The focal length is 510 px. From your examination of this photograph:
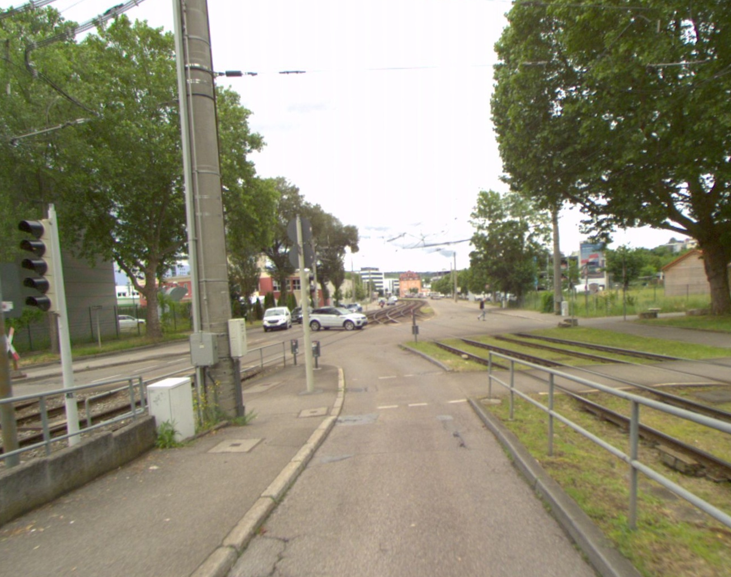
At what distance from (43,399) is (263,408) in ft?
26.9

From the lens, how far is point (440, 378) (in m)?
13.2

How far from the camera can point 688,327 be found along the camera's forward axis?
2199 cm

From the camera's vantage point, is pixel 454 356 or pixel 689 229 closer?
pixel 454 356

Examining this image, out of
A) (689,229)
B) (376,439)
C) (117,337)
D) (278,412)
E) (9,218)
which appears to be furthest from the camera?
(117,337)

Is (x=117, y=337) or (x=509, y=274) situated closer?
(x=117, y=337)

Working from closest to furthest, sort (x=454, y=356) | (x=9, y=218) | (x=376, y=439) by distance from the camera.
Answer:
(x=376, y=439) → (x=454, y=356) → (x=9, y=218)

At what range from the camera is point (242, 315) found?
6088 cm

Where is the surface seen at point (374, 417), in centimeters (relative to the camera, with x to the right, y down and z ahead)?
(20, 240, 920)

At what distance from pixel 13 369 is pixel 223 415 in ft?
74.0

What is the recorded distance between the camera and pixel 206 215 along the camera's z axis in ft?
26.9

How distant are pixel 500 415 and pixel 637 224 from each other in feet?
73.1

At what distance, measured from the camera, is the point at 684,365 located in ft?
40.9

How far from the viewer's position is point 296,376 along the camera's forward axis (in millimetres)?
15417

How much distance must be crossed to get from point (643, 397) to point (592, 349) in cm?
982

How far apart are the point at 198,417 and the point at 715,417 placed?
319 inches

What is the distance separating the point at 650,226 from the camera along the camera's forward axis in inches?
902

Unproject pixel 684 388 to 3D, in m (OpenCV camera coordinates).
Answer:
(6.43, 1.99, 9.53)

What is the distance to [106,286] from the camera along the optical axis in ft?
141

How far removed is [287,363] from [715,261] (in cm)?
2143

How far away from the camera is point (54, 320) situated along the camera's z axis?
835 centimetres

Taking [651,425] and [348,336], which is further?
[348,336]

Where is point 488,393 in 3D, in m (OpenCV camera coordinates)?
(2.67, 2.24, 10.47)
